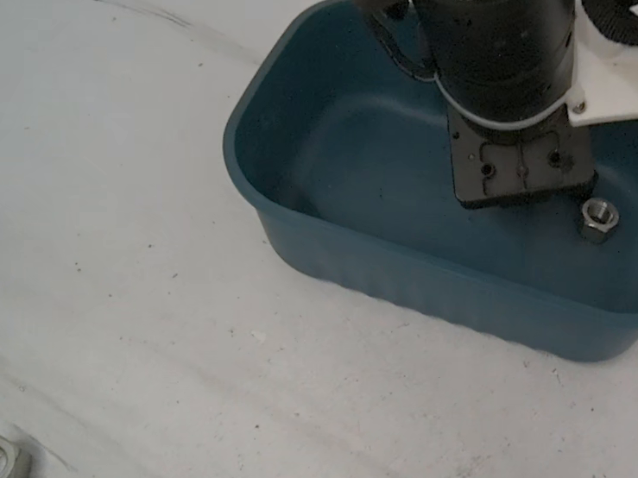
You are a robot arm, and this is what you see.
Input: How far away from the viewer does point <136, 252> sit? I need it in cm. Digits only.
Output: 35.8
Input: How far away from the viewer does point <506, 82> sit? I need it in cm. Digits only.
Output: 21.9
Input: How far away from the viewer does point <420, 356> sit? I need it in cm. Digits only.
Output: 30.3
